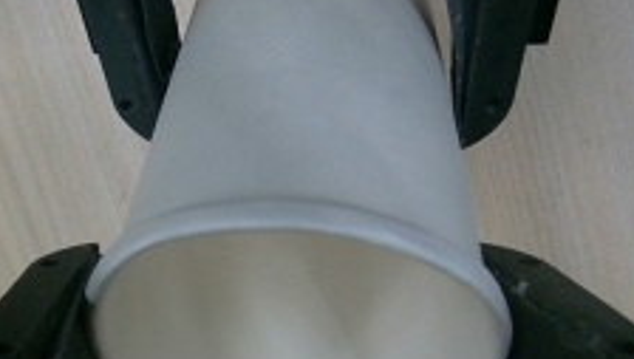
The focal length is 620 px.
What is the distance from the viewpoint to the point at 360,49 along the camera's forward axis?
82 mm

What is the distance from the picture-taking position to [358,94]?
74 millimetres

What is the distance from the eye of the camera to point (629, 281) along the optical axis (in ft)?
0.632

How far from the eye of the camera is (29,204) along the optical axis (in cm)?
20.4

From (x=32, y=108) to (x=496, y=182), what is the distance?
0.493 ft

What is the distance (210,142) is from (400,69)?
0.093 feet

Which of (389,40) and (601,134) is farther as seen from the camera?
(601,134)

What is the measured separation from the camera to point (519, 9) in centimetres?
10.6

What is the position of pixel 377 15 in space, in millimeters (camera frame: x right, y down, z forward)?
(8, -23, 91)

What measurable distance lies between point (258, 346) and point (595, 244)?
14.0 cm

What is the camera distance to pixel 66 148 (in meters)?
0.200

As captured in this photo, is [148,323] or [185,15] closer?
[148,323]

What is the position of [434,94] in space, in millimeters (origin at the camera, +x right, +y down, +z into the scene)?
(15, -11, 86)

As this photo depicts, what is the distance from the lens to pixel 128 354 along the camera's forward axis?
3.08 inches

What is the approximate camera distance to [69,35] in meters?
0.194

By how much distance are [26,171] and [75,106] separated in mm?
29
